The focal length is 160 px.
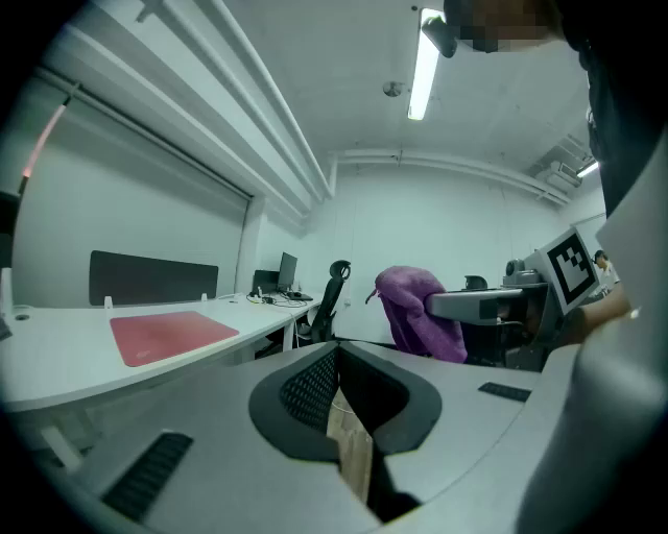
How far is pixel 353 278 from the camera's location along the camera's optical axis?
2.314m

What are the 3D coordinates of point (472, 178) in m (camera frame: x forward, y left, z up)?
(2.024, -2.386, 1.523)

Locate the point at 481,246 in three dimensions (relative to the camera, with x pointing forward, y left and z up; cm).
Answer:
(193.1, -228.0, 30.2)

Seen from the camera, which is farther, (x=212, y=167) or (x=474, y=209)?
(x=474, y=209)

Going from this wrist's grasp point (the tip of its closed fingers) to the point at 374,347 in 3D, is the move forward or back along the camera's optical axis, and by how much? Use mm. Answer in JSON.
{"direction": "back", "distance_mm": 18}

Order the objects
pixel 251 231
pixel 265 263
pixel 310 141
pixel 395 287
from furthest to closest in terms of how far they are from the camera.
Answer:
pixel 310 141
pixel 265 263
pixel 251 231
pixel 395 287

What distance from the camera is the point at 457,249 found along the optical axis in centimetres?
200.9

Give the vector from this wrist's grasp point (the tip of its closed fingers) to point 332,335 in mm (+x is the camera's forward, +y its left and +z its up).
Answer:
(1270, 35, -586)

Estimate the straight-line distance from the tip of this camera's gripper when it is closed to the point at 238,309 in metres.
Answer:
1.018

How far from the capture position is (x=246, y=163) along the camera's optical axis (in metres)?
1.203

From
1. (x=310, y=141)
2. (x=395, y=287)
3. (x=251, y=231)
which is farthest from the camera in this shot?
(x=310, y=141)

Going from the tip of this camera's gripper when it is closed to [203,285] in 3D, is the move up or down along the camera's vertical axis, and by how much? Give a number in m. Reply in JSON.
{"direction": "down", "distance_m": 0.075}

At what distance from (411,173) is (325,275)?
2.223 m

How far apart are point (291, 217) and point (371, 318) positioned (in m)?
1.849

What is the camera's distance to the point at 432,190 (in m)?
2.167

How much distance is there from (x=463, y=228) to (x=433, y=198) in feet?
2.201

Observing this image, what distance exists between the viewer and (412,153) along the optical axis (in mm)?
1900

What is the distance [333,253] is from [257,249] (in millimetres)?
1202

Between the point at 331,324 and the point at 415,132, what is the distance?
275.6 centimetres

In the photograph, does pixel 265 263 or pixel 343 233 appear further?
pixel 343 233

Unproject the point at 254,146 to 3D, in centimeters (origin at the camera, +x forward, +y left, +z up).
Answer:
(106.0, 68.8, 101.5)

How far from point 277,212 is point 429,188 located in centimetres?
233.8

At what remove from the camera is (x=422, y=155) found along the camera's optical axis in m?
1.876

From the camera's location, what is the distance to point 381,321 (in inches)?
85.04

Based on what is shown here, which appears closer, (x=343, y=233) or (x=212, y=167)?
(x=212, y=167)

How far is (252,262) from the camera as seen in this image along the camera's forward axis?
4.717 feet

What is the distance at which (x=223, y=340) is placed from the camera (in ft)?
1.560
